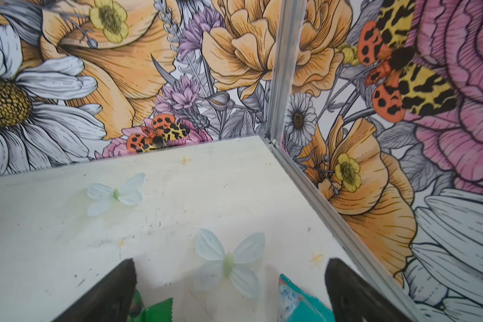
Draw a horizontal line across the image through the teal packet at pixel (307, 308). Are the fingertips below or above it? above
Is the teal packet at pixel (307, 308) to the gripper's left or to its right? right
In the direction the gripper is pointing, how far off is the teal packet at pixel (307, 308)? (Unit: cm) 4.7 cm
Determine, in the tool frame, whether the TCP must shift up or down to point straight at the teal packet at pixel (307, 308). down
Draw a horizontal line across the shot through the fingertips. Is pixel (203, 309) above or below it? below
